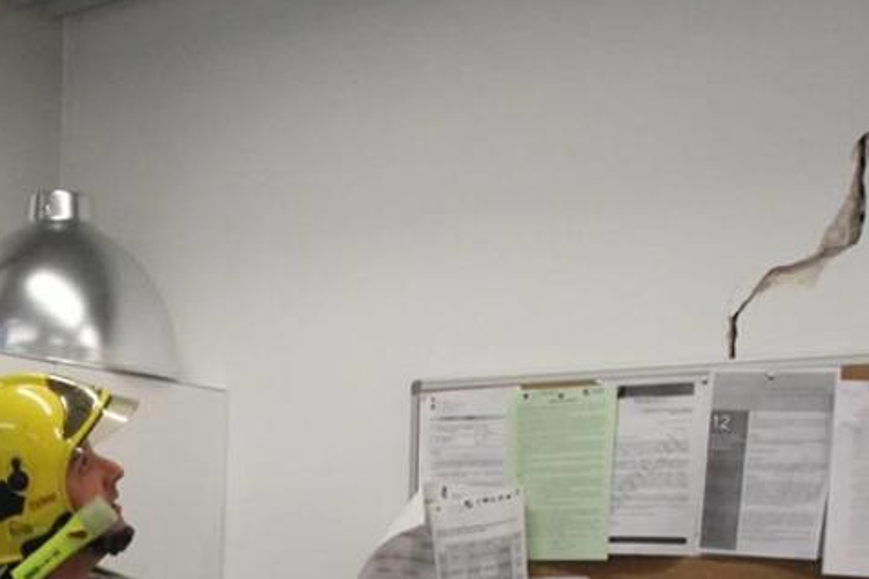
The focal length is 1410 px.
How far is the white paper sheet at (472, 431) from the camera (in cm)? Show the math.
Edge pixels: (416, 437), (512, 437)
Physical size ≈ 17.9 cm
Size in the image = 512 - 416 = 96 px
Depth = focal length × physical size / size in the image = 1410 × 17.9 / 96 = 262.9 cm
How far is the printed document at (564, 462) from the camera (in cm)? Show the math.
Edge pixels: (564, 385), (564, 560)
Physical size ≈ 31.0 cm
Size in the image = 560 - 385 = 175 px
Depth = focal length × physical size / size in the image = 1410 × 31.0 / 175 = 249.8 cm
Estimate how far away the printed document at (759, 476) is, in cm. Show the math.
Edge pixels: (774, 369), (759, 558)
Physical size ≈ 30.6 cm
Size in the image = √((774 - 759)² + (558 - 369)²) = 190 px
Depth = focal length × physical size / size in the image = 1410 × 30.6 / 190 = 227.1 cm
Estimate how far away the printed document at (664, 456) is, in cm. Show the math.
Edge pixels: (664, 381), (654, 555)
Physical size ≈ 29.6 cm
Size in the image = √((664 - 654)² + (555 - 381)²) = 174 px
Depth = focal length × physical size / size in the image = 1410 × 29.6 / 174 = 239.9 cm
